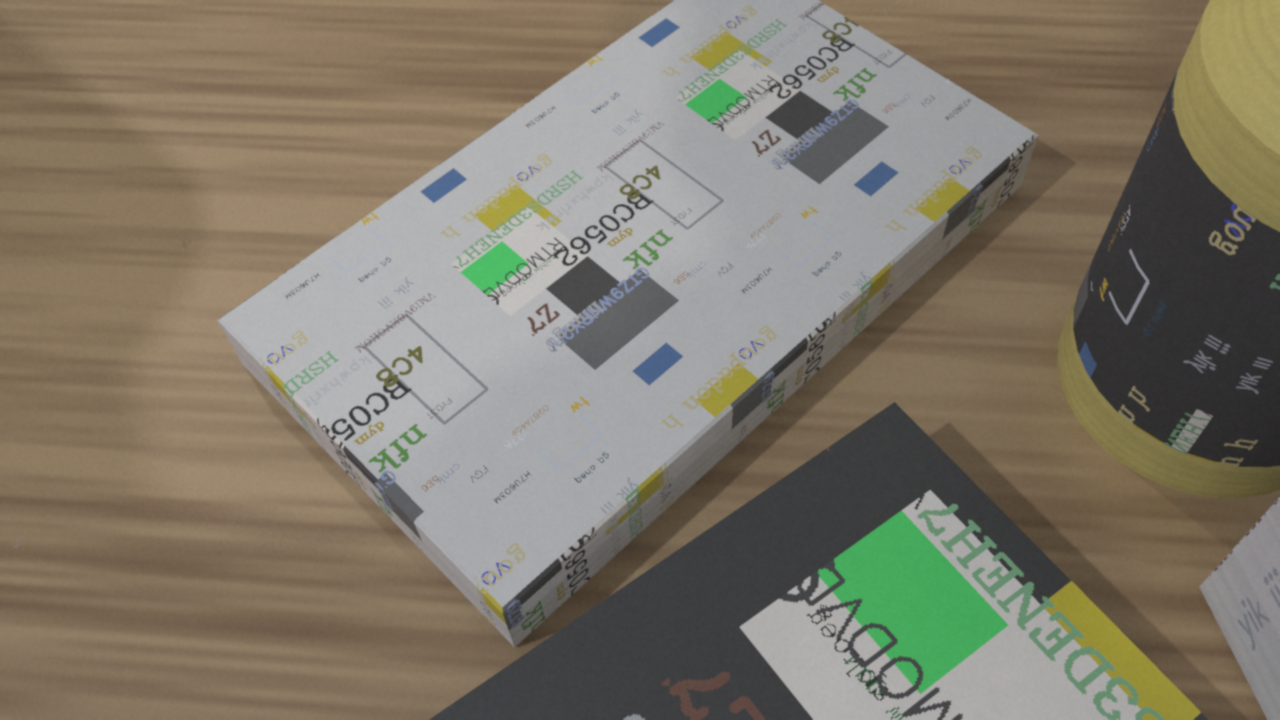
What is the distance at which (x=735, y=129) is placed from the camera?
1.035ft

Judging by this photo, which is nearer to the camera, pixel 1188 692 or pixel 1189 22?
pixel 1188 692

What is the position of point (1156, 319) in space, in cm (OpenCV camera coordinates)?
(10.5, -0.8, 24.6)

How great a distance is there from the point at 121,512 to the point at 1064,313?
0.769 ft

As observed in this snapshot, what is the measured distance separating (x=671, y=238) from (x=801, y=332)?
0.041m

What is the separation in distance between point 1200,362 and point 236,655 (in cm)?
21.1

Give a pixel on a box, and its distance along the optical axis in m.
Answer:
(623, 284), 0.290 m

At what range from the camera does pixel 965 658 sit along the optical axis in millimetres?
236

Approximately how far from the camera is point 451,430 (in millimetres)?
269

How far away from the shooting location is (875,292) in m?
0.294

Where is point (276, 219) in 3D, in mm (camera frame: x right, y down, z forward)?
(-99, -38, 332)

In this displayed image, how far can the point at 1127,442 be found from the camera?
0.276 meters

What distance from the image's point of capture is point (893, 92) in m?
0.321

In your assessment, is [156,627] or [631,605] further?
[156,627]

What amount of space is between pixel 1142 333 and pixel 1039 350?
4.8 centimetres

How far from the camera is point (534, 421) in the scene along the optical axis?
0.270 m

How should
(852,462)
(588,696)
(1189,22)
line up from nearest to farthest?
(588,696)
(852,462)
(1189,22)

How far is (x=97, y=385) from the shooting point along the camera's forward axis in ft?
1.000
